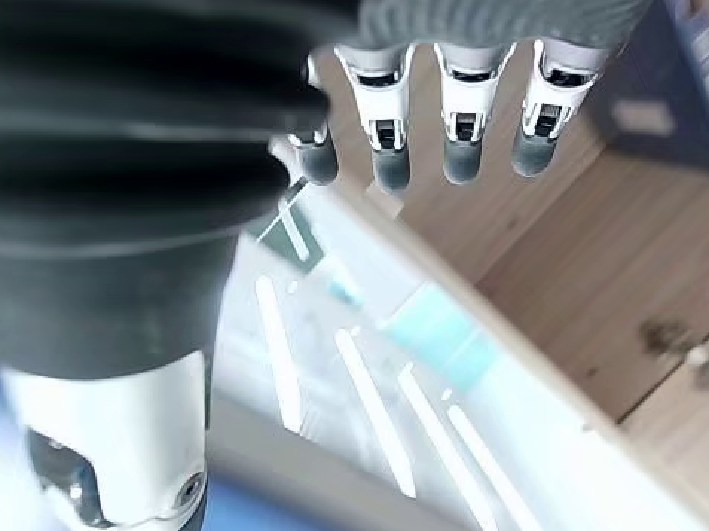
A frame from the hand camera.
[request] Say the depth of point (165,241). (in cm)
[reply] 6.7 cm
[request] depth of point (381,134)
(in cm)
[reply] 17.4 cm
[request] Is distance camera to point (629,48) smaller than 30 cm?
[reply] no
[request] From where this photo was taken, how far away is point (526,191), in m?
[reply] 0.710 m
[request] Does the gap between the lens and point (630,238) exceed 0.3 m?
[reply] yes
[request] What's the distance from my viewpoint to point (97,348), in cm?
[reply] 7.3 cm
